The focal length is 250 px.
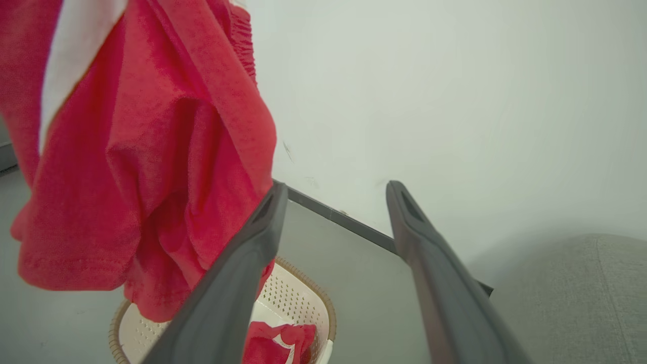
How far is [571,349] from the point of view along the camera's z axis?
0.750 ft

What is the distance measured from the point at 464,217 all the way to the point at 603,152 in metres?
0.217

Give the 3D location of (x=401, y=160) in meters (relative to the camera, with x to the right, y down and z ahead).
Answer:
(0.147, -0.040, 0.479)

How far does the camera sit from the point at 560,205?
1.215 ft

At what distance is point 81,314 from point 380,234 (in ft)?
2.132

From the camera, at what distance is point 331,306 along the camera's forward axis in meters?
0.375

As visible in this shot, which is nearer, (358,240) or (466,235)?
(466,235)

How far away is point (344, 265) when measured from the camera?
607mm

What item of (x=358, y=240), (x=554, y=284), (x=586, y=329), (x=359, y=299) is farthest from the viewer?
(x=358, y=240)

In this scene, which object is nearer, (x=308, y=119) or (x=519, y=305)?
(x=519, y=305)

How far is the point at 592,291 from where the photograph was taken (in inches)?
9.90

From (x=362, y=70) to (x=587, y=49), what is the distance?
287 mm

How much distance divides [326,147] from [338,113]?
9.0 cm

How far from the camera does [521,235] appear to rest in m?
0.427

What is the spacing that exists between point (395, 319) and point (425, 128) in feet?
1.275

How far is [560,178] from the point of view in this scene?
353 mm

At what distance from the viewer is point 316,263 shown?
0.605 meters

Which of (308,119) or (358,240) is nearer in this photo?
(308,119)

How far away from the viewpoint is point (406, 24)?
1.179 feet

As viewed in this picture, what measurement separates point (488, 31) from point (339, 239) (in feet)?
1.720

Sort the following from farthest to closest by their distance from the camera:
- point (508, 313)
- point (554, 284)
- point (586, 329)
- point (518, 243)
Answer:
1. point (518, 243)
2. point (508, 313)
3. point (554, 284)
4. point (586, 329)

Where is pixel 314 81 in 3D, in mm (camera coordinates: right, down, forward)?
(-19, -196, 491)

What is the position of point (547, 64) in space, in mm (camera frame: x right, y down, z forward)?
(276, -144, 298)
